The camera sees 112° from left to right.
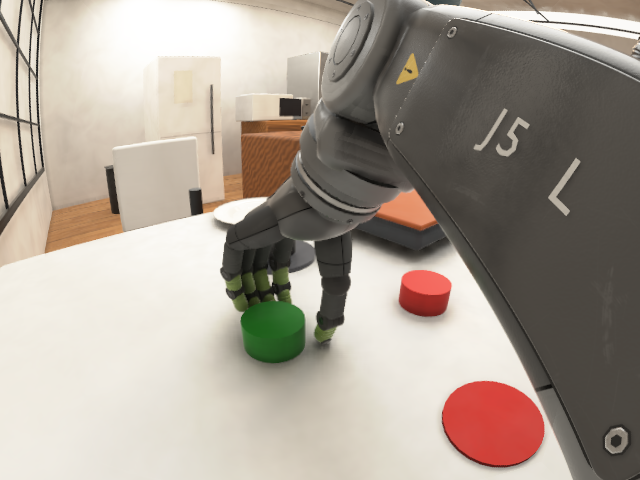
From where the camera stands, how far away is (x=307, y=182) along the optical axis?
0.567ft

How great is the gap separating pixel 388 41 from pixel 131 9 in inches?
198.46

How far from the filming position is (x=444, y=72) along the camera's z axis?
0.234ft

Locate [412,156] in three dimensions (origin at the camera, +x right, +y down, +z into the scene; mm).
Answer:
(24, -21, 80)

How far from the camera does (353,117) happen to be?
0.444 ft

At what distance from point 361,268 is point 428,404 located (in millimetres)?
222

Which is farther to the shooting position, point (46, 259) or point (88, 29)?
point (88, 29)

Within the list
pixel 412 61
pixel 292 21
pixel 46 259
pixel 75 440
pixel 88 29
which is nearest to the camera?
pixel 412 61

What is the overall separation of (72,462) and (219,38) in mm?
5352

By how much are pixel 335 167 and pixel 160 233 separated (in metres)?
0.459

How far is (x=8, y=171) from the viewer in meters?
1.271

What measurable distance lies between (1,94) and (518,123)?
7.409 feet

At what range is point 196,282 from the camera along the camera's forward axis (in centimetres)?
36.6

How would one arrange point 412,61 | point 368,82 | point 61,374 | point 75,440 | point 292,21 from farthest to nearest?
point 292,21
point 61,374
point 75,440
point 368,82
point 412,61

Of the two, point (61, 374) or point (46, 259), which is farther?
point (46, 259)

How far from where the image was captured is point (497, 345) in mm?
263

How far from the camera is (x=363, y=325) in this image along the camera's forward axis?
300 mm

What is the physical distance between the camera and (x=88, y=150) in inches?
137.10

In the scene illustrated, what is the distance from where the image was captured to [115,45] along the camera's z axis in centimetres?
323.2

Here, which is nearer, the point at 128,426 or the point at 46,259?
the point at 128,426

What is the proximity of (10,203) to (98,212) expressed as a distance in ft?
7.336

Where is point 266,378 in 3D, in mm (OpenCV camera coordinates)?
(-41, 105, 233)

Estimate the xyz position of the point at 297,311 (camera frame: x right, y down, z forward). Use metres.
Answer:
(-0.019, 0.061, 0.275)
